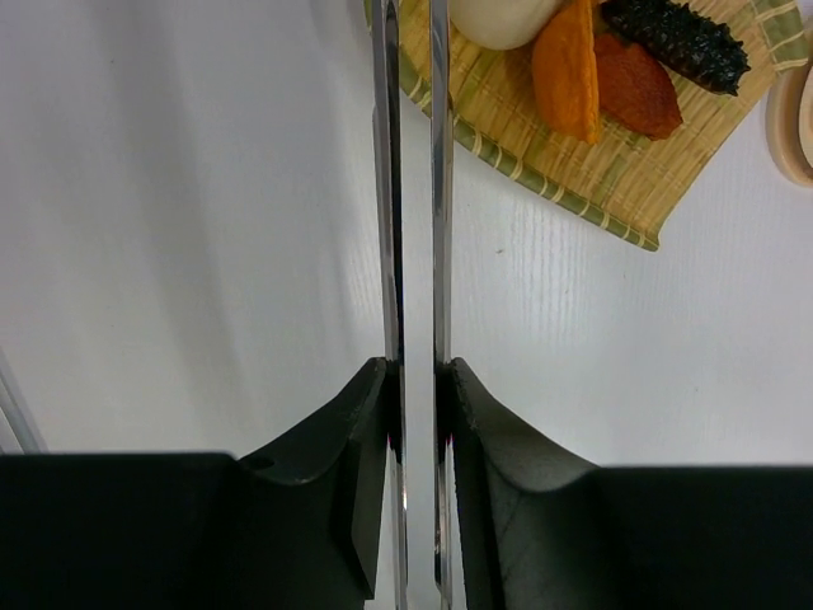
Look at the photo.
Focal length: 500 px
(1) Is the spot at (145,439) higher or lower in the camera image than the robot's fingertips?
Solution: Lower.
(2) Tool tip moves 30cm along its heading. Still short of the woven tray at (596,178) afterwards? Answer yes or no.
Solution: No.
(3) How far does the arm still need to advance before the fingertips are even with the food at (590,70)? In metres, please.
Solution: Roughly 0.12m.
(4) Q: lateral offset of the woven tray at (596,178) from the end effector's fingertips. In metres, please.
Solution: Right: 0.09m.
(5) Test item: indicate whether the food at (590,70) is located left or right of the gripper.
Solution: Right.
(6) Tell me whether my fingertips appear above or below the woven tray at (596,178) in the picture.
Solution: Below.
